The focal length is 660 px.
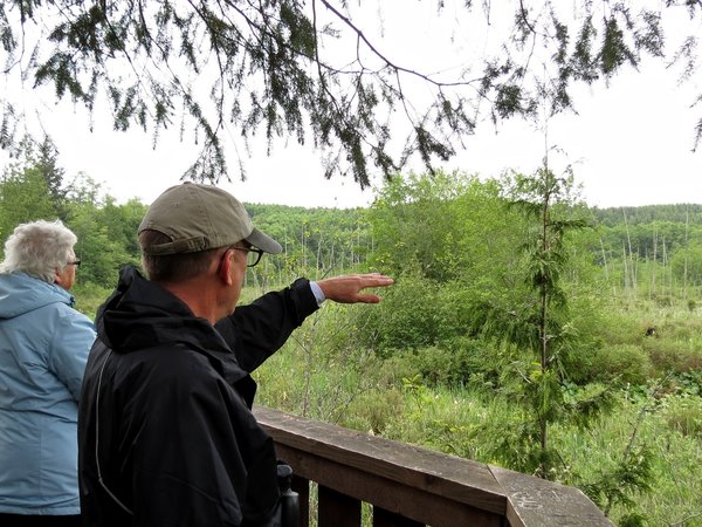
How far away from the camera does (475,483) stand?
1.30 m

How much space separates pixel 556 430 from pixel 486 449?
10.7 feet

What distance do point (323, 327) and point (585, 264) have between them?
1290cm

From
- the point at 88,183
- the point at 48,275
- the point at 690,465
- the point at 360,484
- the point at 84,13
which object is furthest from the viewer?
the point at 88,183

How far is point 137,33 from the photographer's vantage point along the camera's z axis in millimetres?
3185

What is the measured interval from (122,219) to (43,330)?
13.4 metres

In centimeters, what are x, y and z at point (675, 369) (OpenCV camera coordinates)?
(825, 269, 1685)

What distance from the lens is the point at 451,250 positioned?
25080 millimetres

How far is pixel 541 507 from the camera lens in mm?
1176

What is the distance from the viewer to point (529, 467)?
289 cm

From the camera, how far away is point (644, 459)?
9.37 feet

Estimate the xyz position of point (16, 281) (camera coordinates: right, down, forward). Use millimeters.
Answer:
(-1062, 58, 2065)

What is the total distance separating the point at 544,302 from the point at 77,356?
199 centimetres

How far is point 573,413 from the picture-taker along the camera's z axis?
2.94 metres

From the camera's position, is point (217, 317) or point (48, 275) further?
point (48, 275)

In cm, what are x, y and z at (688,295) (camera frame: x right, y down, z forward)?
(2019, 193, 3969)

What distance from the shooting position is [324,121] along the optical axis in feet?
10.5

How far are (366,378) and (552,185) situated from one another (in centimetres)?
572

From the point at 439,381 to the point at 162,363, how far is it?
1388 cm

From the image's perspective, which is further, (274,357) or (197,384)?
(274,357)

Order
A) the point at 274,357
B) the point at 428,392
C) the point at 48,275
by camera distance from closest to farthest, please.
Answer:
the point at 48,275 → the point at 274,357 → the point at 428,392

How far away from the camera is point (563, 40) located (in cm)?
299
